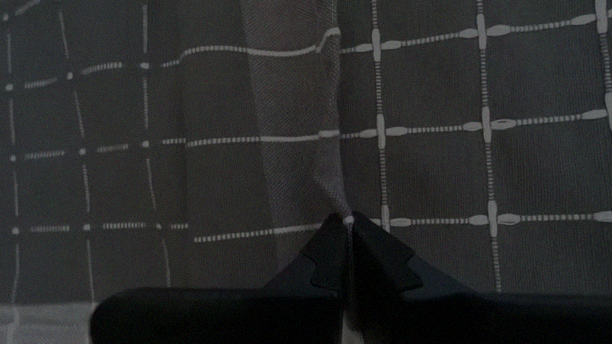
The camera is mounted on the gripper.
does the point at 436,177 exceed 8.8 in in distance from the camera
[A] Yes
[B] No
B
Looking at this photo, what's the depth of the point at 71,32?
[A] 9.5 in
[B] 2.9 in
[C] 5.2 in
C
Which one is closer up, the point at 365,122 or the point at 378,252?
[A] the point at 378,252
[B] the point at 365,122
A
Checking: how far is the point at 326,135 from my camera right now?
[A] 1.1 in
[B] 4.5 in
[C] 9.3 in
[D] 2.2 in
B
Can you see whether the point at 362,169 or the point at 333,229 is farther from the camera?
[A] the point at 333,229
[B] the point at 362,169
B
